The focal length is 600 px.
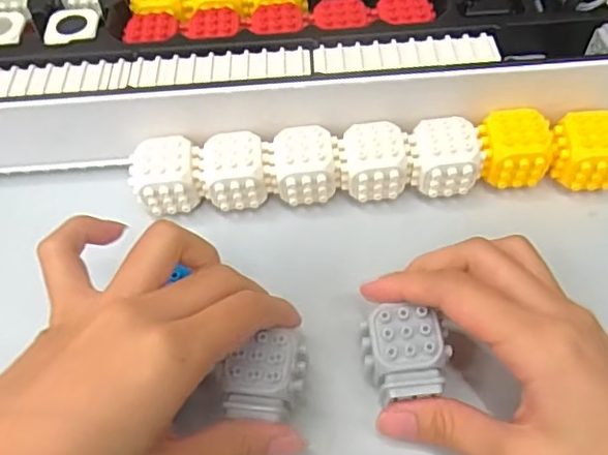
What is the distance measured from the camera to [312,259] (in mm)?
317

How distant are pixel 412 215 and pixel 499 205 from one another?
48 mm

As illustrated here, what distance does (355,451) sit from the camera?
26.6 centimetres

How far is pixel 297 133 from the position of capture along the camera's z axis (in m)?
0.317

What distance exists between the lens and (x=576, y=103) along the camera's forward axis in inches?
12.57

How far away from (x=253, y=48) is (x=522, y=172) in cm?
16.0

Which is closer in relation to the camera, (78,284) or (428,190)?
(78,284)

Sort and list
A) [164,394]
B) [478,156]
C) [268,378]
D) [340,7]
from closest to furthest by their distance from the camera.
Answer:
[164,394] < [268,378] < [478,156] < [340,7]

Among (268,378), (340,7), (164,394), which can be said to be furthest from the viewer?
(340,7)

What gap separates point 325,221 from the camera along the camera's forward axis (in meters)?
0.327

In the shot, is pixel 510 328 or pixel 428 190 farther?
pixel 428 190

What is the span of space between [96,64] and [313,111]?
0.403 feet

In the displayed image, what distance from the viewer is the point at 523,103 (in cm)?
31.8

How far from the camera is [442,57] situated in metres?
0.316

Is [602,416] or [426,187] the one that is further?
[426,187]

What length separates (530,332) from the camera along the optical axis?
0.217 meters

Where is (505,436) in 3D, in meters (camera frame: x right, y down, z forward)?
(0.076, 0.079, 0.226)

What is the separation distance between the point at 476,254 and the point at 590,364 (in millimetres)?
63

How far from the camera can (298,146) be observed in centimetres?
31.3

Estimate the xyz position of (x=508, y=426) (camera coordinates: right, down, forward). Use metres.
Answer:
(0.079, 0.077, 0.231)

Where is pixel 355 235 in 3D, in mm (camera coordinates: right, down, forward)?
(27, 4, 321)

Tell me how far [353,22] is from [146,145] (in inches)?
5.40

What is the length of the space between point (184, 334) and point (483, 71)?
0.206 meters
